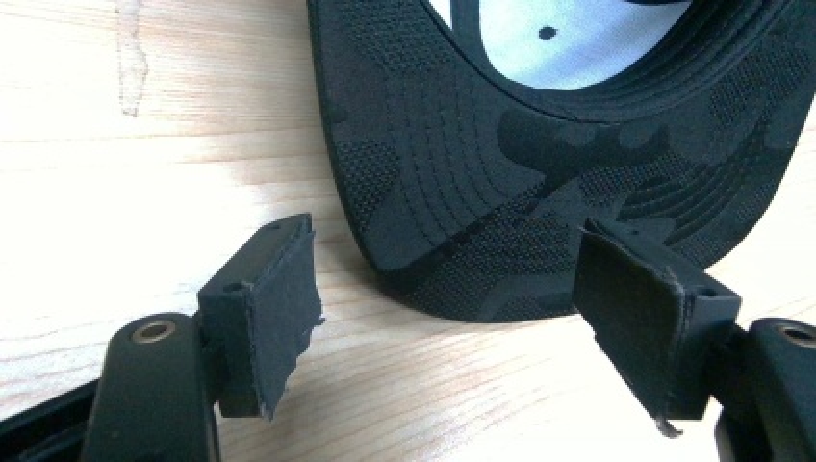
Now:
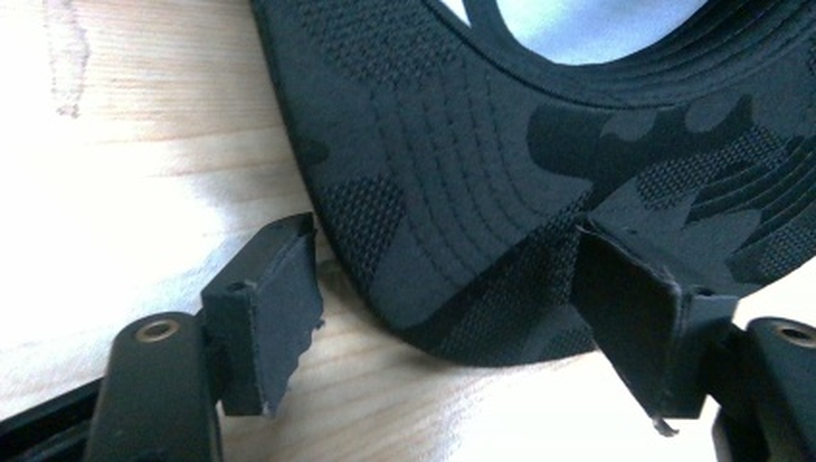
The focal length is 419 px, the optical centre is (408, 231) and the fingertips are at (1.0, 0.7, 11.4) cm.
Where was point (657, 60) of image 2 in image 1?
[602, 92]
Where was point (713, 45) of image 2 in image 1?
[643, 85]
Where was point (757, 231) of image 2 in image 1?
[673, 236]
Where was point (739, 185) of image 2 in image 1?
[658, 196]
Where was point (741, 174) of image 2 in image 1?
[660, 187]
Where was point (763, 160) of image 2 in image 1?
[676, 178]
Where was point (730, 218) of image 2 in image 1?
[651, 222]
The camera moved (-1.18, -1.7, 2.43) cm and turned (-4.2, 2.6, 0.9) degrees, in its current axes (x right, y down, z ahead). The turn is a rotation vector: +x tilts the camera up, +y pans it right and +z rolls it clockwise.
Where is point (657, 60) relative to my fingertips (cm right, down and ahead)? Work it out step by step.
Same point in image 1: (602, 92)
Lens distortion: small
With the camera's turn undone = (602, 92) rotated by (4.2, -2.6, -0.9) degrees = (582, 57)
Disparity in x = 582 - 657 = -75 px
Pixels from centre = 582 - 408 = 174 px
Depth = (focal length * move right - pixels from centre * move ahead) / disparity = (419 * (-1.18) - 174 * 2.43) / (-75) = (-494.42 - 422.82) / (-75) = -917.24 / (-75) = 12.2 cm
Right of the camera = (x - centre x) * depth / focal length = (657 - 408) * 12.2 / 419 = 7.3 cm
Down from the camera = (y - centre y) * depth / focal length = (60 - 231) * 12.2 / 419 = -5.0 cm
Offset = (right, down, depth) - fingertips = (7.3, -5.0, 12.2) - (1.0, 0.7, 11.4) = (6.3, -5.7, 0.8) cm
Between the fingers? no
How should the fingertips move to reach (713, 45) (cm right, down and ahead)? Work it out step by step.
Same point in image 1: (643, 85)
Lens distortion: small
With the camera's turn undone = (643, 85) rotated by (4.2, -2.6, -0.9) degrees = (622, 50)
Disparity in x = 622 - 713 = -91 px
Pixels from centre = 622 - 408 = 214 px
Depth = (focal length * move right - pixels from centre * move ahead) / disparity = (419 * (-1.18) - 214 * 2.43) / (-91) = (-494.42 - 520.02) / (-91) = -1014.44 / (-91) = 11.1 cm
Right of the camera = (x - centre x) * depth / focal length = (713 - 408) * 11.1 / 419 = 8.1 cm
Down from the camera = (y - centre y) * depth / focal length = (45 - 231) * 11.1 / 419 = -4.9 cm
Offset = (right, down, depth) - fingertips = (8.1, -4.9, 11.1) - (1.0, 0.7, 11.4) = (7.1, -5.6, -0.3) cm
Between the fingers? no
